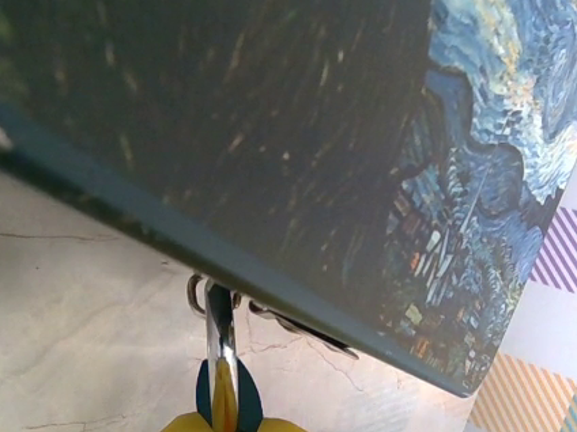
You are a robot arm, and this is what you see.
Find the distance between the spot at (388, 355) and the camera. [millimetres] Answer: 87 mm
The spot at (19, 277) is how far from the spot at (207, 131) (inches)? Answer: 3.3 in
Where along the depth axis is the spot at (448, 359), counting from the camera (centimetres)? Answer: 11.2 cm
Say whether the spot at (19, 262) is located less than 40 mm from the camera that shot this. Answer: No
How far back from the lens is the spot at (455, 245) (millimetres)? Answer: 94 mm
